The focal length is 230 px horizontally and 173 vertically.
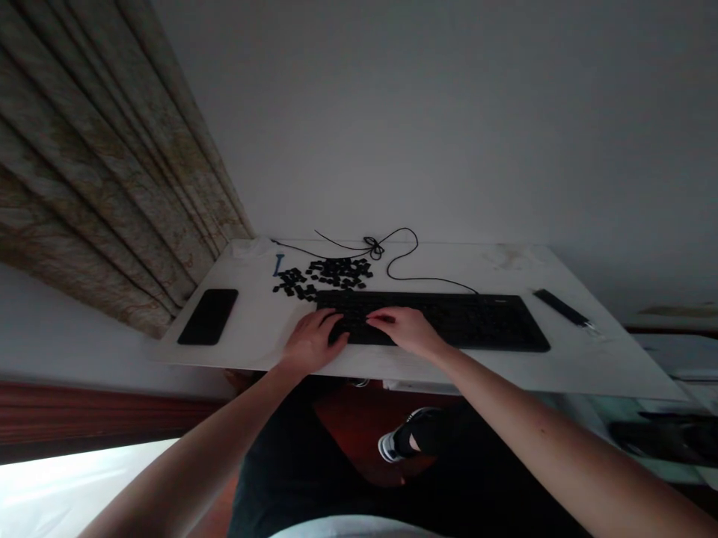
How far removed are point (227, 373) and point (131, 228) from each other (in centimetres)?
73.3

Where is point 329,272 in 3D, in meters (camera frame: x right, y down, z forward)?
(-0.074, 0.013, 0.571)

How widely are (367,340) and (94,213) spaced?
46.8 cm

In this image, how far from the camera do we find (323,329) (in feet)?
1.32

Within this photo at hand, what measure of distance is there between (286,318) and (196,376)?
386 millimetres

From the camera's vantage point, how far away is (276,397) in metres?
0.32

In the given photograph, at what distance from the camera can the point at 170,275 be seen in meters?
0.40

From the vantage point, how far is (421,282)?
555 millimetres

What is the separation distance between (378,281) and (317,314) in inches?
7.38

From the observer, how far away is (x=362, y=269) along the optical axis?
1.915ft

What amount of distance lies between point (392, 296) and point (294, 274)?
240mm

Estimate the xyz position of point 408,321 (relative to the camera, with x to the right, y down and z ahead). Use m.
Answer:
(0.075, 0.109, 0.380)

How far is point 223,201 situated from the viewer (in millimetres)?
507

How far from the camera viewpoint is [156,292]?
1.246ft

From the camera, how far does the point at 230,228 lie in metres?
0.60

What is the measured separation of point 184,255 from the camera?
434 millimetres

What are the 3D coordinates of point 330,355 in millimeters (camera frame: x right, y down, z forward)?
(-50, 195, 393)

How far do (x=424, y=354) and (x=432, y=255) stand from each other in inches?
14.27
